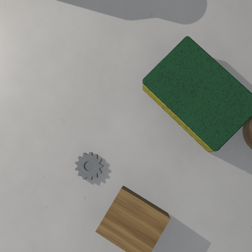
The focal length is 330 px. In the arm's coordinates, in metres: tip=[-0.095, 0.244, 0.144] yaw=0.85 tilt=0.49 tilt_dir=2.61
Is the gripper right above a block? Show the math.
Block: at (133, 222)
Going straight down, the gripper lands at: (126, 183)
Offset right in the image ≈ 0.007 m
Offset up in the image ≈ -0.030 m
Image right, in the arm's axes = (cos(yaw), sin(yaw)) = (cos(0.85), sin(0.85)) = (0.660, 0.751)
Image up, in the arm's axes = (-sin(yaw), cos(yaw)) = (-0.751, 0.660)
Move = offset right × image right + offset up × image up = 0.007 × (0.660, 0.751) + (-0.030) × (-0.751, 0.660) = (0.027, -0.015) m
New position = tip + move = (-0.095, 0.244) + (0.027, -0.015) = (-0.068, 0.229) m
Distance to move = √(0.027² + (-0.015)²) = 0.031 m
Lined up (within 0.02 m)? 0.031 ≥ 0.02, so no
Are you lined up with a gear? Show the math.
Gear: at (83, 163)
Going straight down, the gripper lands at: (126, 183)
Offset right in the image ≈ -0.040 m
Offset up in the image ≈ 0.018 m
Image right, in the arm's axes = (cos(yaw), sin(yaw)) = (cos(0.85), sin(0.85)) = (0.660, 0.751)
Image up, in the arm's axes = (-sin(yaw), cos(yaw)) = (-0.751, 0.660)
Move = offset right × image right + offset up × image up = -0.040 × (0.660, 0.751) + 0.018 × (-0.751, 0.660) = (-0.040, -0.018) m
New position = tip + move = (-0.095, 0.244) + (-0.040, -0.018) = (-0.135, 0.226) m
Distance to move = √((-0.040)² + (-0.018)²) = 0.044 m
Lined up (within 0.02 m)? 0.044 ≥ 0.02, so no
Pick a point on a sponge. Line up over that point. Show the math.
Sponge: at (200, 95)
Going straight down, the gripper lands at: (126, 183)
Offset right in the image ≈ 0.064 m
Offset up in the image ≈ 0.075 m
Image right, in the arm's axes = (cos(yaw), sin(yaw)) = (cos(0.85), sin(0.85)) = (0.660, 0.751)
Image up, in the arm's axes = (-sin(yaw), cos(yaw)) = (-0.751, 0.660)
Move = offset right × image right + offset up × image up = 0.064 × (0.660, 0.751) + 0.075 × (-0.751, 0.660) = (-0.014, 0.098) m
New position = tip + move = (-0.095, 0.244) + (-0.014, 0.098) = (-0.109, 0.342) m
Distance to move = √((-0.014)² + 0.098²) = 0.099 m
Lined up before the move (within 0.02 m)? 0.099 ≥ 0.02, so no
